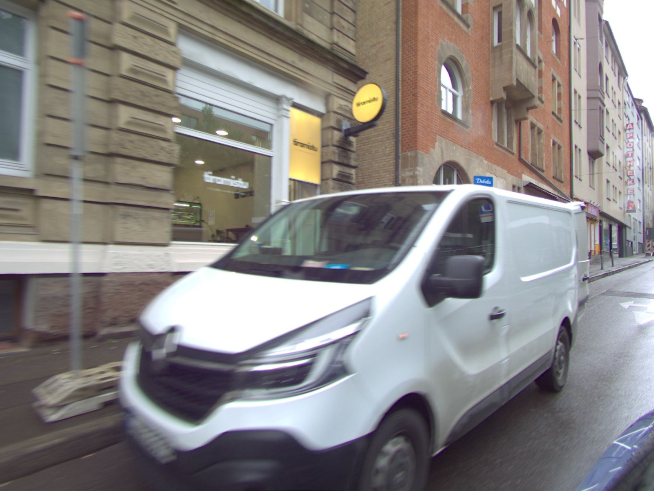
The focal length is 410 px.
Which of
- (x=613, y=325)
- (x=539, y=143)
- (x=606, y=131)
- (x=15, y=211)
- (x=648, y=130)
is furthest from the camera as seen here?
(x=648, y=130)

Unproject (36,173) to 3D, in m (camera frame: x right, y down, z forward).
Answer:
(-3.51, -0.84, 4.67)

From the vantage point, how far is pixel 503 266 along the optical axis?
3.04m

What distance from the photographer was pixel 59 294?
15.3 ft

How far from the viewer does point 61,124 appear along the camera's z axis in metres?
4.80

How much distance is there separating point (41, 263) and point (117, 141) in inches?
68.8

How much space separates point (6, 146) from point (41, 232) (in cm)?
110

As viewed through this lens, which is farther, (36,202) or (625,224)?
(625,224)

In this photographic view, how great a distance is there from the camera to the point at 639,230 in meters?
50.3

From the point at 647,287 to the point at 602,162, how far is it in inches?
876

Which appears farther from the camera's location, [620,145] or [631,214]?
[631,214]

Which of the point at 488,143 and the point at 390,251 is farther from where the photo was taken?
the point at 488,143

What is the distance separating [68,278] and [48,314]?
0.45 metres

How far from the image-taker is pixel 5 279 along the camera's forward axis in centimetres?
468

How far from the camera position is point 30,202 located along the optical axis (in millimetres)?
4583

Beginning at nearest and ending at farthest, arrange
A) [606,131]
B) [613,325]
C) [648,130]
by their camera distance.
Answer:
[613,325], [606,131], [648,130]

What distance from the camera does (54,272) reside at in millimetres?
4709

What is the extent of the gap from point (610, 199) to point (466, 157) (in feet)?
83.5

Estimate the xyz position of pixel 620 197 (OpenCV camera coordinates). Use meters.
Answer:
(25.71, -4.13, 37.50)

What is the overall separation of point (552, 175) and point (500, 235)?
2159 cm

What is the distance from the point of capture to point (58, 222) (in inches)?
187

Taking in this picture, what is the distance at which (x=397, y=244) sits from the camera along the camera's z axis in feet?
7.69

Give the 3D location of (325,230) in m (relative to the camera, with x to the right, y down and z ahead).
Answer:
(-0.02, -0.15, 4.33)
